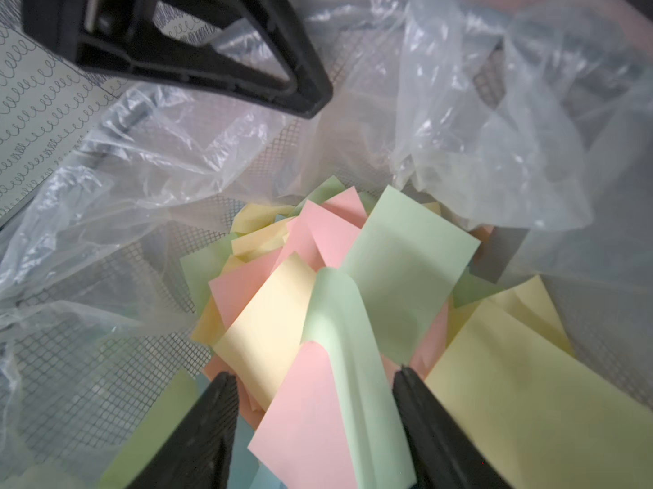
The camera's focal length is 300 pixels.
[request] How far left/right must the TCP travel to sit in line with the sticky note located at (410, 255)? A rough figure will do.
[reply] 5 cm to the right.
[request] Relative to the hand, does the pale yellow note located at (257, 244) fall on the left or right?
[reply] Left.
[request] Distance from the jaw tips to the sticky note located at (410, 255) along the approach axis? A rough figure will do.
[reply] Roughly 6 cm.
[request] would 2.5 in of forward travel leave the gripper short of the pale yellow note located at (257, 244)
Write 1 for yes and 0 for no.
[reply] 1
